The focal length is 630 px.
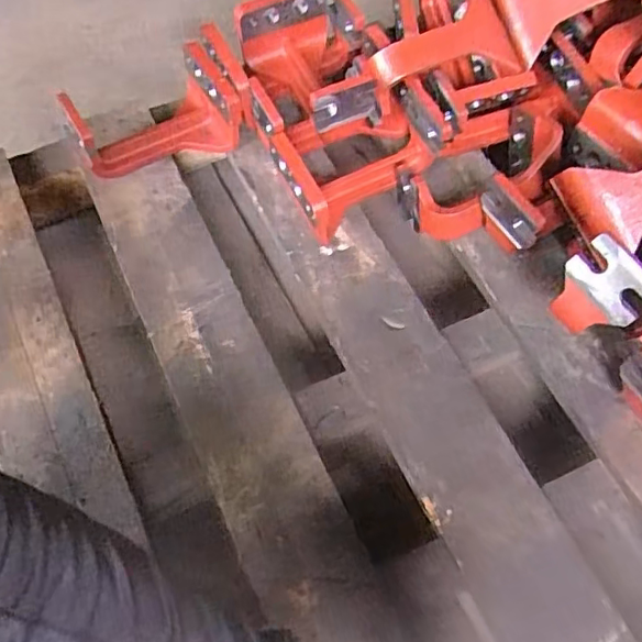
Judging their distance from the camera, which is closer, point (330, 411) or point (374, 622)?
point (374, 622)

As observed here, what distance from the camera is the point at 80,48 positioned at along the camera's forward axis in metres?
1.003

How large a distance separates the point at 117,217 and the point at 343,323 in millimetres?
274

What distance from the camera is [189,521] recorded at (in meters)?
0.562

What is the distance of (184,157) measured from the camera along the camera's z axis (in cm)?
80.7

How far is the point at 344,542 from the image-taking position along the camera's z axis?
21.31 inches

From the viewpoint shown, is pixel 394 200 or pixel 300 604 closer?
pixel 300 604

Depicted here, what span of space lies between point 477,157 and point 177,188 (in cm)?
33.8

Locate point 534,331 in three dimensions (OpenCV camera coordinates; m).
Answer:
(0.212, 0.010, 0.627)

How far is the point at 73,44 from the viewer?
3.353 ft

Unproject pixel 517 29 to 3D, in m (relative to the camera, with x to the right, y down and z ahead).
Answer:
(0.213, -0.317, 0.686)

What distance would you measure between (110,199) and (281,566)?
1.388 ft

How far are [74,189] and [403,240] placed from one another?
404 mm

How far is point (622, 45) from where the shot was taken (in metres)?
0.636

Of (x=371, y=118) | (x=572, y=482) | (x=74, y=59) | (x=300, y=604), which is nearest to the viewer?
(x=300, y=604)

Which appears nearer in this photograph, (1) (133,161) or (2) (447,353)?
(2) (447,353)

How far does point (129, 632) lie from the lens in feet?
0.963

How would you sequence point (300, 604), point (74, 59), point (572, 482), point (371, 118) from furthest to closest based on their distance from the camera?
point (74, 59) → point (371, 118) → point (572, 482) → point (300, 604)

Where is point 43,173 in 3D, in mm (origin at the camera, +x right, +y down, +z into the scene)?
(-331, -176, 753)

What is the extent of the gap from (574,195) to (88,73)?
2.470ft

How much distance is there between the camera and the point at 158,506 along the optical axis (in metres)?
0.577

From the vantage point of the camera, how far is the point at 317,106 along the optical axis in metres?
0.618

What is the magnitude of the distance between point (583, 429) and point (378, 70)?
0.404 metres
